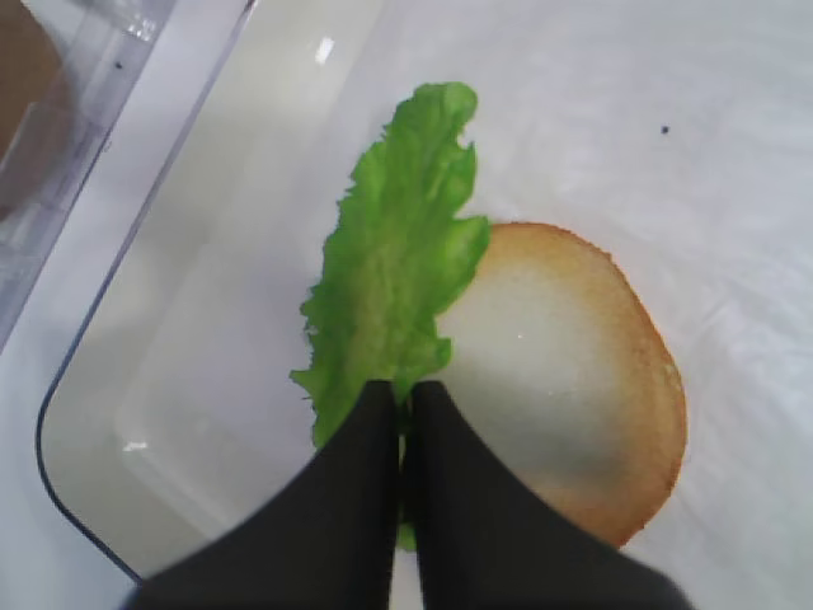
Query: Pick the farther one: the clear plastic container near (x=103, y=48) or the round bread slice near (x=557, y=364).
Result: Farther: the clear plastic container
